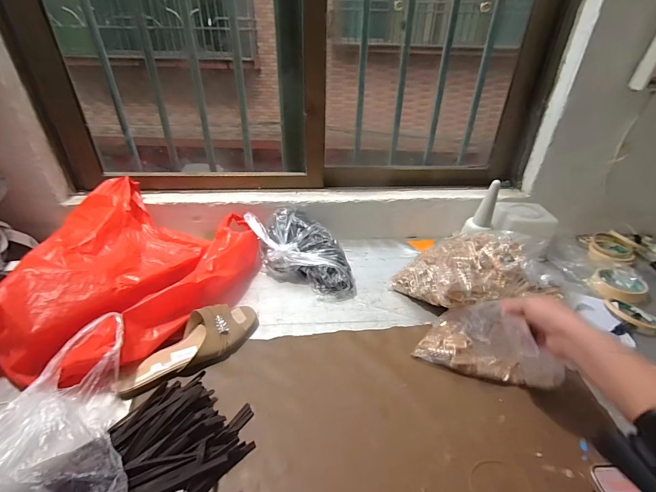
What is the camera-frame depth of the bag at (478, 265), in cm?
65.5
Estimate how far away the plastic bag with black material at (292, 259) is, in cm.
74.8
